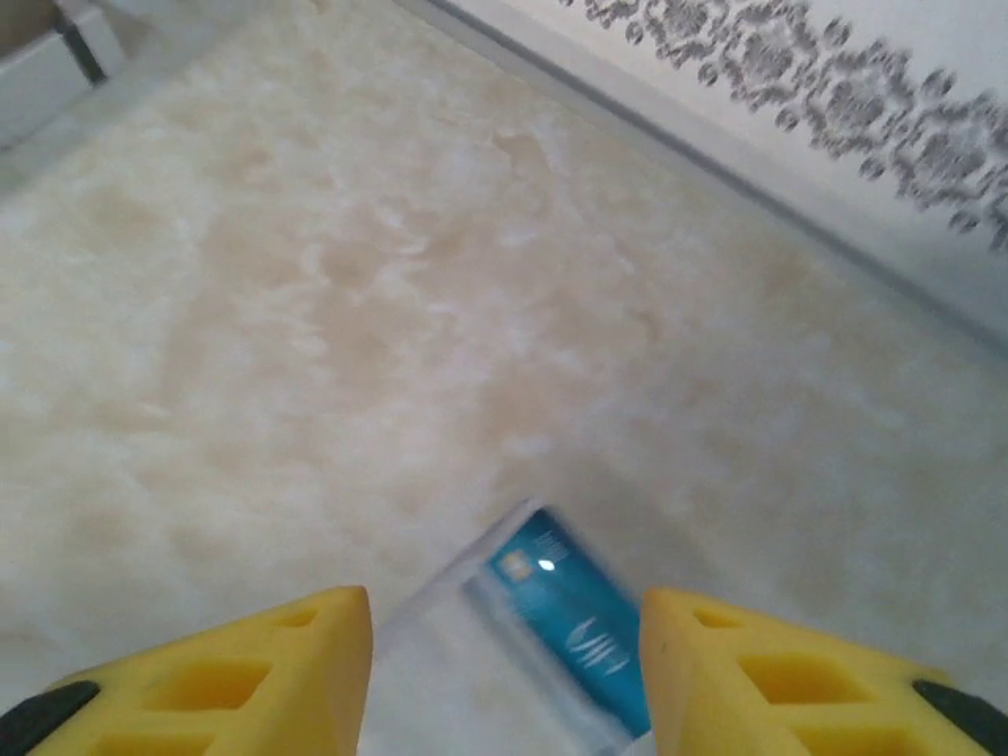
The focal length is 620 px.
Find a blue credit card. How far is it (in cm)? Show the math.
Position in the image: (586, 621)
Endpoints: (553, 655), (624, 592)
Size in the image = sqrt((624 - 553)**2 + (655 - 592)**2) = 95 px
Actual size ~ 3.7 cm
Depth = focal length * actual size / size in the image = 620 * 3.7 / 95 = 24.1 cm
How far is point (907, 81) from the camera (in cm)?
33.3
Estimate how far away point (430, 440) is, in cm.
32.5
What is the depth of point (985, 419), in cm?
34.9
